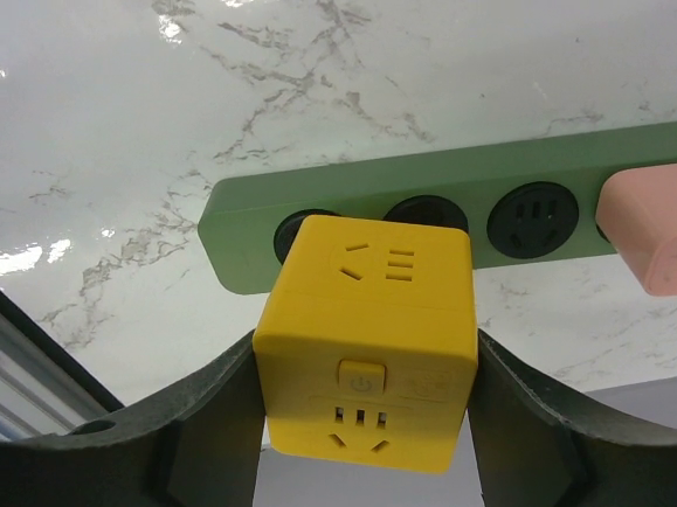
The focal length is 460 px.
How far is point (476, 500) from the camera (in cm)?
34.5
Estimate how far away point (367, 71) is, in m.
0.175
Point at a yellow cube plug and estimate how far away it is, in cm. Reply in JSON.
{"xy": [365, 344], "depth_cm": 11.6}
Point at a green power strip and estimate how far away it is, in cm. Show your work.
Position in the image: (246, 210)
Endpoints: (470, 148), (485, 267)
Size in pixels = √((485 − 470)² + (267 − 148)²) = 120 px
Physical size ≈ 5.1 cm
Depth = focal length × physical size ÷ size in pixels = 460 × 5.1 ÷ 120 = 19.6 cm
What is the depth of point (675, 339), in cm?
28.0
